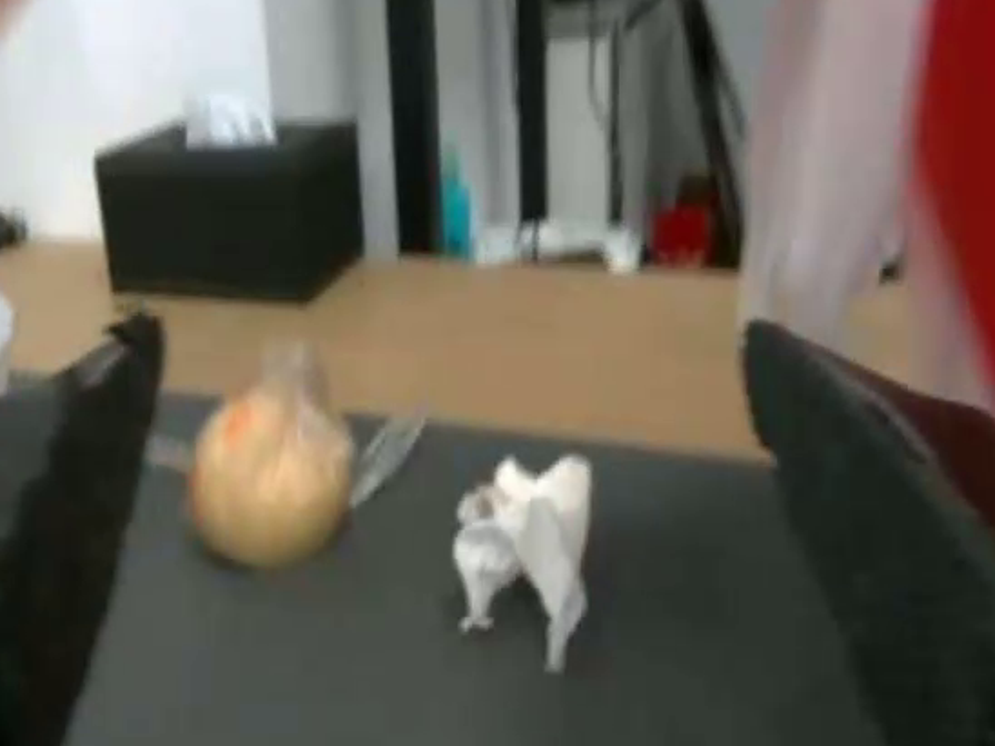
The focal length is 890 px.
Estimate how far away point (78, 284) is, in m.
0.862
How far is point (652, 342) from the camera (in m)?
0.609
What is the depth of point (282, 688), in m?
0.364
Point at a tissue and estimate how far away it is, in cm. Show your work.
Position in the image: (525, 541)
Edges: (452, 559), (581, 564)
Apparent span = √((581 − 452)² + (564 − 559)²) = 129 px
Physical span ≈ 5.5 cm
Depth = focal length × physical span / apparent span = 890 × 5.5 / 129 = 37.9 cm
